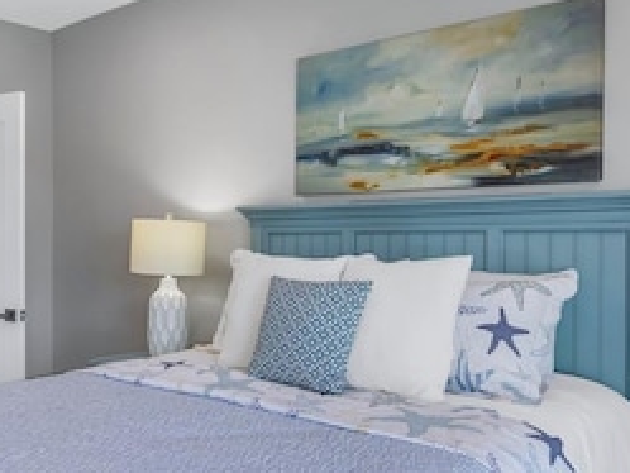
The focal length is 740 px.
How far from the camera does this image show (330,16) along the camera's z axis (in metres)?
3.26

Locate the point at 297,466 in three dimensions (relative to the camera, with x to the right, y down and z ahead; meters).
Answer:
(-0.04, 0.48, 1.52)

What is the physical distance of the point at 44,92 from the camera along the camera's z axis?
4432 millimetres

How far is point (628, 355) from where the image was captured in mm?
2509

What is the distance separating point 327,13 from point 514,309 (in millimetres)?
1597

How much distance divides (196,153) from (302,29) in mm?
820

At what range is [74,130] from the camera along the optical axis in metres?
4.32

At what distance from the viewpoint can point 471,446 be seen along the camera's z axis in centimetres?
169

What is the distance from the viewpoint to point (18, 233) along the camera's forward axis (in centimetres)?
356

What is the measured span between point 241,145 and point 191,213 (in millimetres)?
461

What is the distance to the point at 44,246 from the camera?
4.39 m

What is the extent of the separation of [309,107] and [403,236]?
2.41 feet

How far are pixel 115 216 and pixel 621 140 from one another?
8.50 feet

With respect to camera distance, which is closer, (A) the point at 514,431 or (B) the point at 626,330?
(A) the point at 514,431

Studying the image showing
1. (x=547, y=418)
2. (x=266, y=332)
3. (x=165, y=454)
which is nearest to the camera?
(x=165, y=454)

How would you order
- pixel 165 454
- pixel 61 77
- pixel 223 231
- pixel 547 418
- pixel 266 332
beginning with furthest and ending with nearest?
pixel 61 77
pixel 223 231
pixel 266 332
pixel 547 418
pixel 165 454

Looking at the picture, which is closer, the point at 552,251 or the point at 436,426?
the point at 436,426

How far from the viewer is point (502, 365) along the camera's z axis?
2.26 m

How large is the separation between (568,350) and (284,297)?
0.98 meters

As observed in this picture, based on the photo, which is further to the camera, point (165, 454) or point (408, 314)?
point (408, 314)

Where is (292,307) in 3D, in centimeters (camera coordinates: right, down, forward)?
(-8, 23, 237)

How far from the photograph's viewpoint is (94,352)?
13.5ft

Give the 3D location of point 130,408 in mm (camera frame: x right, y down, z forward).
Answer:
(-528, 488, 2016)
